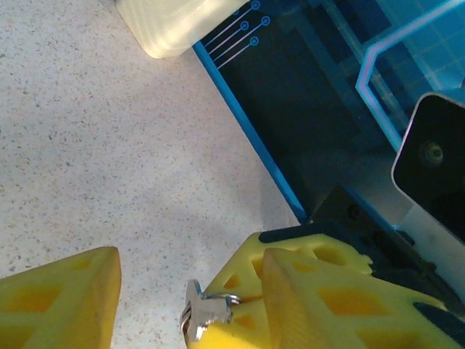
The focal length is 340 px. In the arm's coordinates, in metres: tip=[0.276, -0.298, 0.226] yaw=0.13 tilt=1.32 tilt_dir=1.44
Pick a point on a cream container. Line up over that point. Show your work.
Cream container: at (208, 10)
Going straight down, the gripper lands: left of the image
Gap right in the image ≈ 0.112 m
Gap up in the image ≈ 0.424 m
Image right, in the arm's axes = (cos(yaw), sin(yaw)) = (cos(0.13), sin(0.13)) = (0.992, 0.130)
Image up, in the arm's axes = (-sin(yaw), cos(yaw)) = (-0.130, 0.992)
Move = gap right · image right + gap up · image up = 0.112 · (0.992, 0.130) + 0.424 · (-0.130, 0.992) = (0.056, 0.435) m
Goal = tip + move = (0.276, -0.298) + (0.056, 0.435) = (0.332, 0.137) m
Length of the move = √(0.056² + 0.435²) = 0.439 m
Lined up before the move (within 0.02 m)? 0.439 ≥ 0.02, so no
